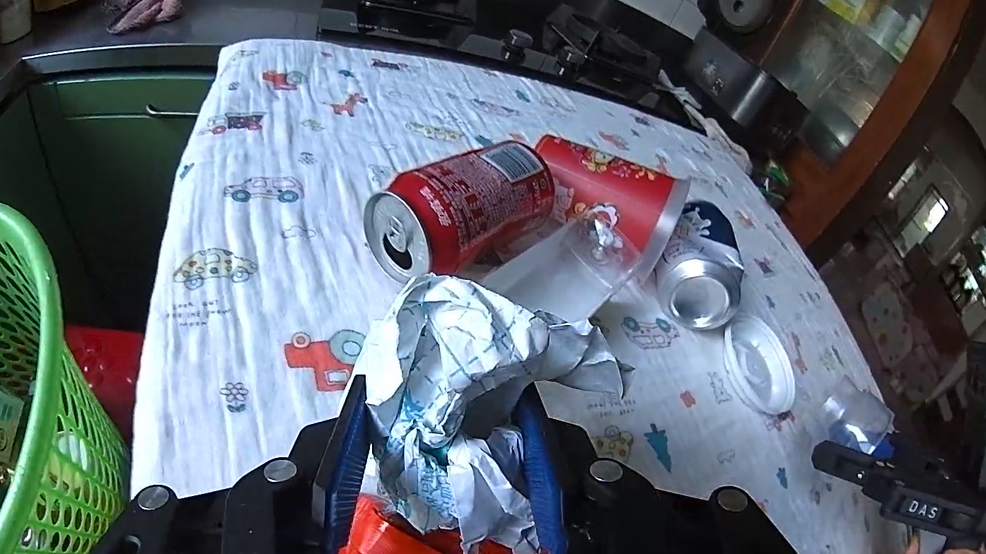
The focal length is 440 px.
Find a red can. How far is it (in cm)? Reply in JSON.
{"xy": [438, 214], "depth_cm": 21.0}
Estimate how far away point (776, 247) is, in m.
0.47
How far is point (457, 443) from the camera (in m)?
0.10
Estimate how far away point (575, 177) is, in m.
0.29
